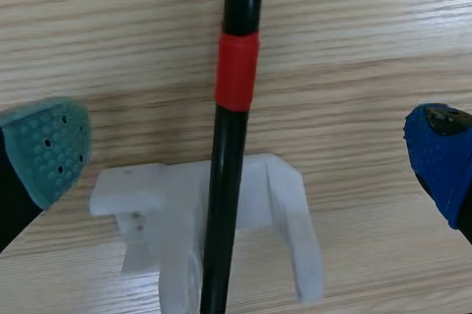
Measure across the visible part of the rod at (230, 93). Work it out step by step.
Actual size ≈ 1.2 cm
Edges: (216, 92), (252, 95)
Size in the image = √((252 − 216)² + (95 − 92)²) = 36 px
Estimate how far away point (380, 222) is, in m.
0.216
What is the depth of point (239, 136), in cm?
13.8
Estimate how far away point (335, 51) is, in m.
0.161
